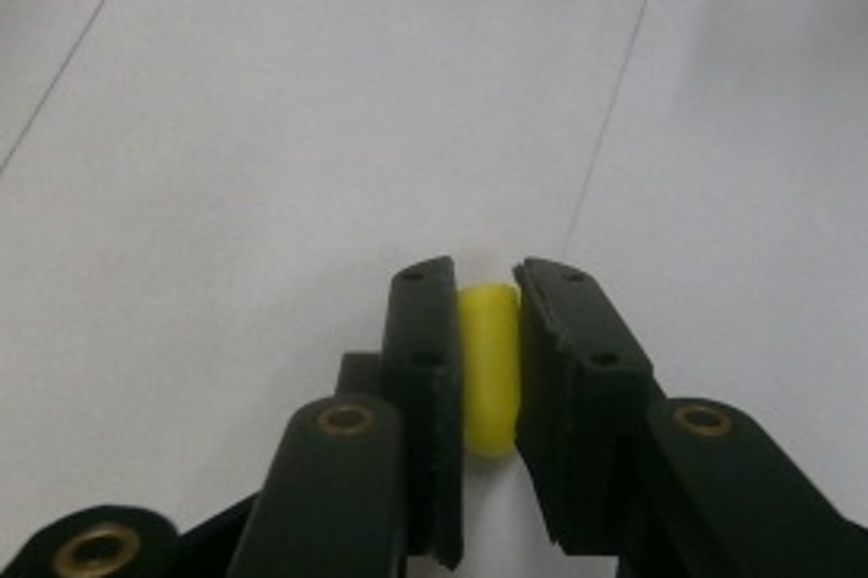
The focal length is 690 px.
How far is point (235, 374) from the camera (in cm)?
10.8
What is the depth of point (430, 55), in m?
0.127
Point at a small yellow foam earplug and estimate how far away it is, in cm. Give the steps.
Location: (487, 304)
Edges: (486, 285), (495, 455)
Size in the image = √((495 - 486)² + (455 - 285)²) = 170 px
True size ≈ 2.3 cm
Distance from the camera = focal length × true size / size in the image = 690 × 2.3 / 170 = 9.3 cm
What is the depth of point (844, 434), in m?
0.116
